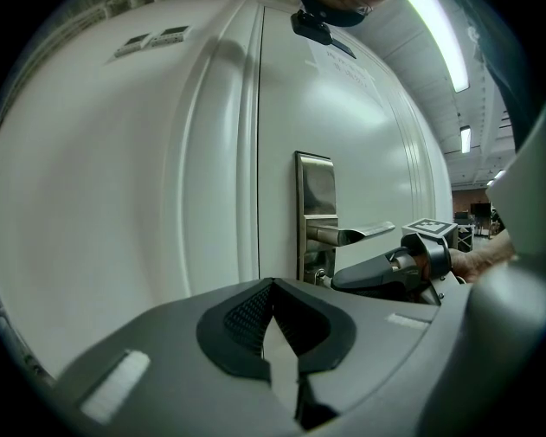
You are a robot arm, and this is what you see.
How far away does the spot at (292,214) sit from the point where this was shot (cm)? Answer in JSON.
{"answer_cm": 18.7}
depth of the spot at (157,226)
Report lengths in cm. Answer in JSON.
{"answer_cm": 11.9}
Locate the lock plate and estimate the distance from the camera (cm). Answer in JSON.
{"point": [316, 204], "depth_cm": 18.9}
